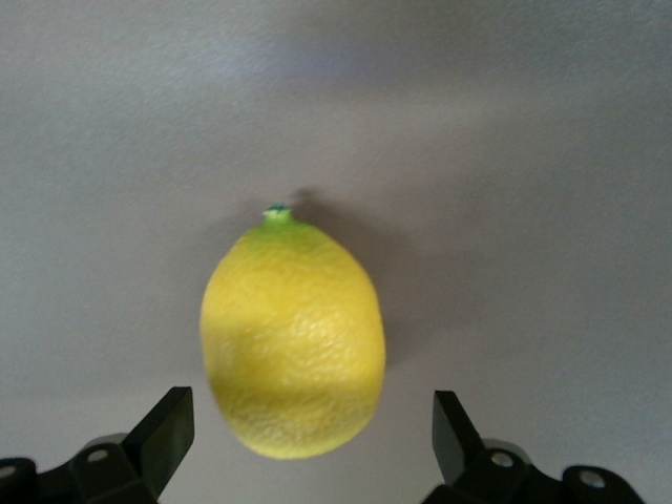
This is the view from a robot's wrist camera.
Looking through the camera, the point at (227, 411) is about 13 centimeters away.
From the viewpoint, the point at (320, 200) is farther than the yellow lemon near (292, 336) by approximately 2 centimeters.
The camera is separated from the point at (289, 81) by 12 centimeters.
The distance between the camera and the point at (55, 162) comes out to 13 centimeters.
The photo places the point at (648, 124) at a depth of 12 centimeters.
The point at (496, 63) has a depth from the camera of 11 centimeters.
